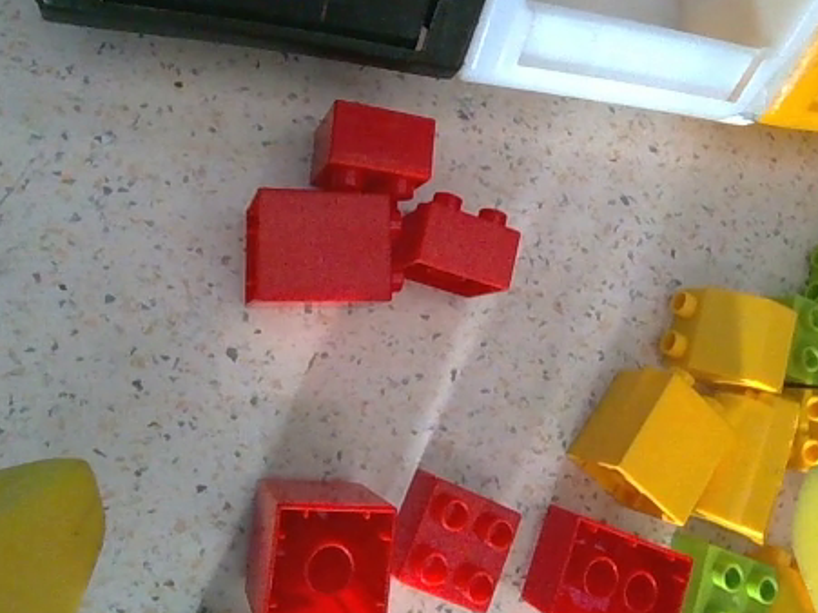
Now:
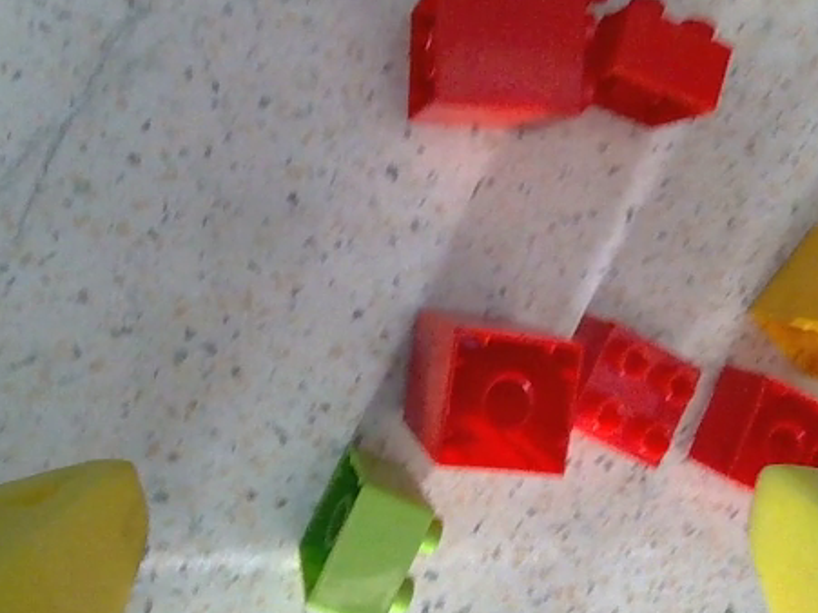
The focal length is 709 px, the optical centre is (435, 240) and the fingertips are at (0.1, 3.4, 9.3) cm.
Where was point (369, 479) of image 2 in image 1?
out of view
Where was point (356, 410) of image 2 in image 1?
[201, 583]
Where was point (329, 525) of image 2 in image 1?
out of view
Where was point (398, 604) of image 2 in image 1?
out of view
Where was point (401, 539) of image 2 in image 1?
out of view
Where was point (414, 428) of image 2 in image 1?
[250, 599]
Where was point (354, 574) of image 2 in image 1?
out of view
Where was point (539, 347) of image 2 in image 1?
[356, 513]
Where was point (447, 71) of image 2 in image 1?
[268, 272]
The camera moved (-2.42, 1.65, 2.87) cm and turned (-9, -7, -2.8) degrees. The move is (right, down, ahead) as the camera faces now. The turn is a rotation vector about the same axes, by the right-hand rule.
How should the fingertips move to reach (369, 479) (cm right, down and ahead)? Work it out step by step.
Same point in image 1: out of view, so can't triangulate
Estimated depth ≈ 16.9 cm
Right of the camera = (x - centre x) × depth / focal length = (369 - 435) × 16.9 / 709 = -1.6 cm
Down from the camera = (y - centre y) × depth / focal length = (479 - 240) × 16.9 / 709 = 5.7 cm
Offset = (right, down, depth) - fingertips = (-1.6, 5.7, 16.9) - (0.1, 3.4, 9.3) = (-1.7, 2.3, 7.6) cm
If I closed now, would that point be between the fingertips? no
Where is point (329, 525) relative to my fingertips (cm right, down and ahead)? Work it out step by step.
Same point in image 1: out of view, so can't triangulate
Estimated depth ≈ 17.8 cm
Right of the camera = (x - centre x) × depth / focal length = (329 - 435) × 17.8 / 709 = -2.7 cm
Down from the camera = (y - centre y) × depth / focal length = (525 - 240) × 17.8 / 709 = 7.2 cm
Offset = (right, down, depth) - fingertips = (-2.7, 7.2, 17.8) - (0.1, 3.4, 9.3) = (-2.8, 3.8, 8.5) cm
If I closed now, would that point be between the fingertips? no
